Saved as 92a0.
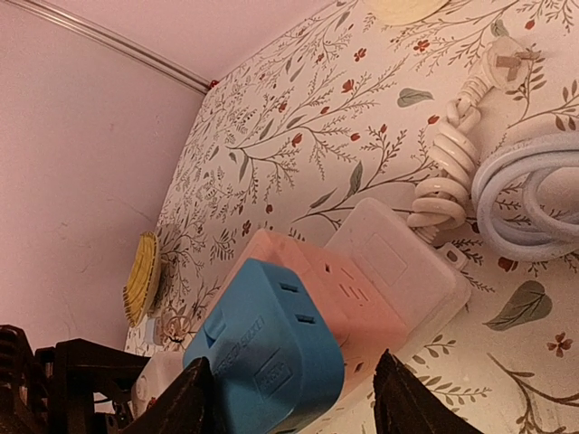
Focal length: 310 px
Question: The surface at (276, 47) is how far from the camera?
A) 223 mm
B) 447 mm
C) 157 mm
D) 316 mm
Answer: B

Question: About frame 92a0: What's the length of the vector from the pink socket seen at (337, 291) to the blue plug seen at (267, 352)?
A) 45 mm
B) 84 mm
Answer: A

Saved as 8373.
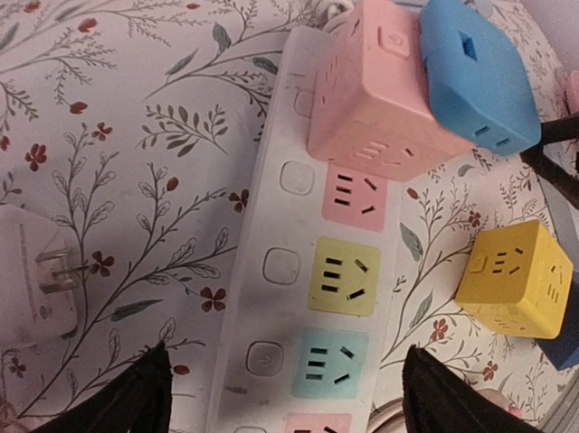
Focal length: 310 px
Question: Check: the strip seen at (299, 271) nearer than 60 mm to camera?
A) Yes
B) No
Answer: B

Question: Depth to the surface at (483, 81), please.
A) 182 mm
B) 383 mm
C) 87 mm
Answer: C

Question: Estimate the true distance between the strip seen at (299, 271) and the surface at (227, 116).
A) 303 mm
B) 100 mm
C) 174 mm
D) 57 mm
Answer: B

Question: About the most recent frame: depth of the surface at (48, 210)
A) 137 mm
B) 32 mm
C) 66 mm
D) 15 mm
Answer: A

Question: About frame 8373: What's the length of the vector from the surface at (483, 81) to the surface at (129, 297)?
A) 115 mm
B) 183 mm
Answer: B

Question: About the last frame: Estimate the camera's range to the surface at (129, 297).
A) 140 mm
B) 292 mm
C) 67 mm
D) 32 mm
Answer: A

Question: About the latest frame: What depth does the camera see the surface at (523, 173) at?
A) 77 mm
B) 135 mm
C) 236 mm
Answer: C

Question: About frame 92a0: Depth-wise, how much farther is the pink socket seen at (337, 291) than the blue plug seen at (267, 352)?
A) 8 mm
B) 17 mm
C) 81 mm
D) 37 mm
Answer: D

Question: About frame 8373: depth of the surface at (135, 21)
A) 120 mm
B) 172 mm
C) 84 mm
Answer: B

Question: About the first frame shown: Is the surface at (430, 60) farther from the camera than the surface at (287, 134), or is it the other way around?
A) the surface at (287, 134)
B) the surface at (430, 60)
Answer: A

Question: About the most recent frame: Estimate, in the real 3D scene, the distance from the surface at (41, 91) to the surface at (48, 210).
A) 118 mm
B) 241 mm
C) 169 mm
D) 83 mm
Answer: D

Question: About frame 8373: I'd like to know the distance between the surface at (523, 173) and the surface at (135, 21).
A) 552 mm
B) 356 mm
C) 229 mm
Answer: B

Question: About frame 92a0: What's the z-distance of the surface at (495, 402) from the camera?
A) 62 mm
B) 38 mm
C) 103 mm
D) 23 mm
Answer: C

